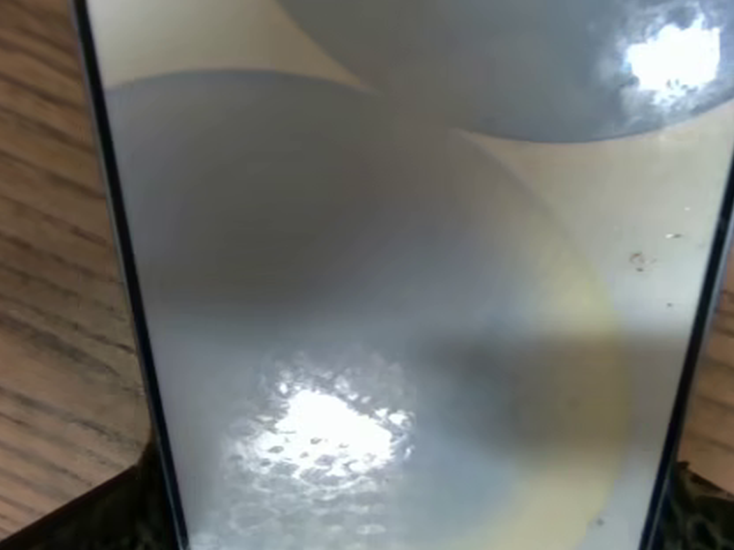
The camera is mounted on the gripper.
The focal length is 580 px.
1. Between the surface at 313,97 and the surface at 32,501, which is further from where the shot was taken?
[A] the surface at 313,97
[B] the surface at 32,501
B
2. I'm wondering how far the surface at 396,319 is from the surface at 588,328.
25 mm
3. So how far is the surface at 477,305 from the surface at 313,97?
[A] 85 mm
[B] 52 mm
[C] 32 mm
C
4. Based on this photo, what's the distance between the surface at 480,281 and the surface at 32,501?
[A] 141 mm
[B] 88 mm
B
5. What depth would a depth sensor at the camera report for the surface at 477,305?
[A] 38 mm
[B] 72 mm
B
6. depth from camera for the surface at 651,445
[A] 170 mm
[B] 36 mm
[C] 16 mm
[D] 78 mm
D
7. Compute the depth of the surface at 588,328 in camera coordinates.
[A] 71 mm
[B] 142 mm
A
8. Depth to the surface at 480,281, please.
[A] 71 mm
[B] 99 mm
[C] 140 mm
A
